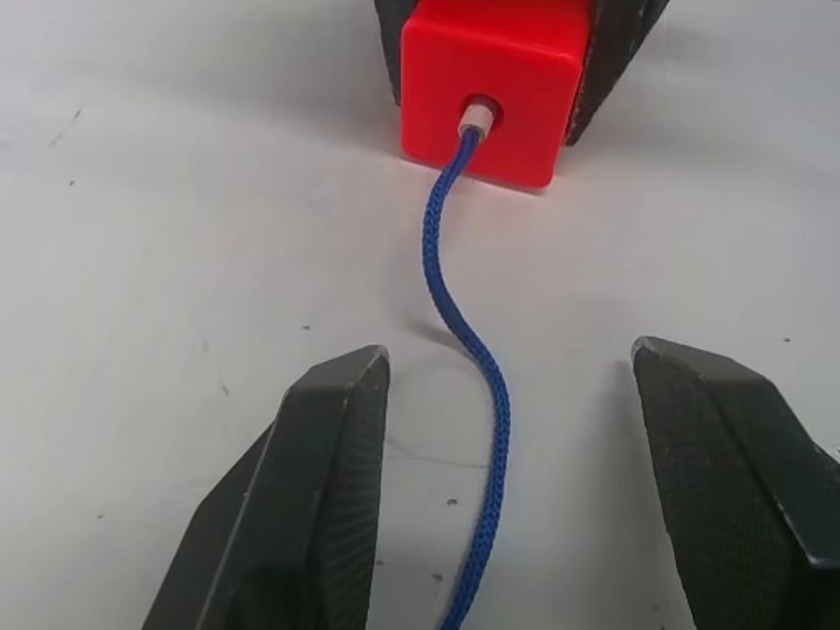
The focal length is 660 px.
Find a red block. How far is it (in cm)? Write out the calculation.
Location: (499, 24)
Endpoints: (401, 44), (578, 82)
Span in pixels = √((578 − 401)² + (82 − 44)²) = 181 px
Real span ≈ 2.9 cm
Depth = focal length × real span ÷ span in pixels = 660 × 2.9 ÷ 181 = 10.6 cm
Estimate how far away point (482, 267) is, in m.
0.11
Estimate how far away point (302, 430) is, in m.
0.07
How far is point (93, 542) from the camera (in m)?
0.09
